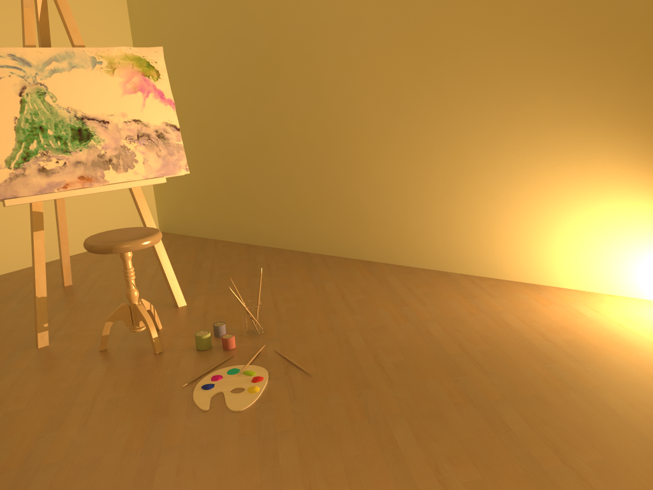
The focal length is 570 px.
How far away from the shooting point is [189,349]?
2672 mm

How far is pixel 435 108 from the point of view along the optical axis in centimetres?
334

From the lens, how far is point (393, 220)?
370 cm

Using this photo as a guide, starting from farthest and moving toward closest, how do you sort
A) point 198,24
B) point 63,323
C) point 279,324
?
point 198,24 > point 63,323 > point 279,324

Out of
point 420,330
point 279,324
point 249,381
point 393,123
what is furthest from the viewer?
point 393,123

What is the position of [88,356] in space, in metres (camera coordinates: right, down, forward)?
(-1.12, 0.53, 2.68)

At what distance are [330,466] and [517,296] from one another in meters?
1.70

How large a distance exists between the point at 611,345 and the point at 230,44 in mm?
3227

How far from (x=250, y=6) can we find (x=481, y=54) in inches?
69.1

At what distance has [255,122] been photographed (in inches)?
166

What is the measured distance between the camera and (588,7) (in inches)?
108

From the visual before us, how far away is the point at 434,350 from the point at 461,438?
0.66 m

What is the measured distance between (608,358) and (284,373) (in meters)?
1.34

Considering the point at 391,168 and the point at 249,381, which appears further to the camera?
the point at 391,168

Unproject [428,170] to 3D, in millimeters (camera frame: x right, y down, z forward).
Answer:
(627, -459, 3465)

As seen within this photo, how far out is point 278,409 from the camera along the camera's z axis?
2110mm

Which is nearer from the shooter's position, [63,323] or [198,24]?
[63,323]

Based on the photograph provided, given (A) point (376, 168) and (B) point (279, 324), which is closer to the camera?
(B) point (279, 324)

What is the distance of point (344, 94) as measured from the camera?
369 cm

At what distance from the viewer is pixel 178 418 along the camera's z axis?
6.86ft

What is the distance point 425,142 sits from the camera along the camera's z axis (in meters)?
3.43

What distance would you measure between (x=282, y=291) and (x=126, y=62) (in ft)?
5.07

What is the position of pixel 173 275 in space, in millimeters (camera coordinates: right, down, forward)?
(-872, 173, 3228)
